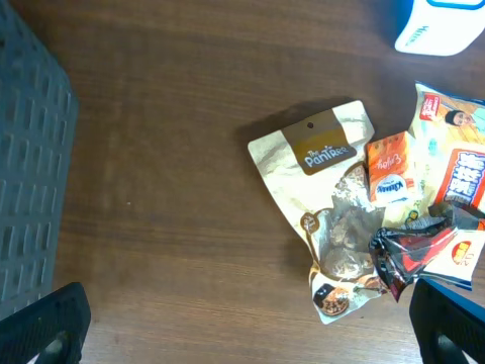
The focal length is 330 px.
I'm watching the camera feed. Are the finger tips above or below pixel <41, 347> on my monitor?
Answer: Above.
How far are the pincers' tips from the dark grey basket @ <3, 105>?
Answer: About 26.8 cm.
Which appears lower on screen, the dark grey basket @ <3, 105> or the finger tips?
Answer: The finger tips.
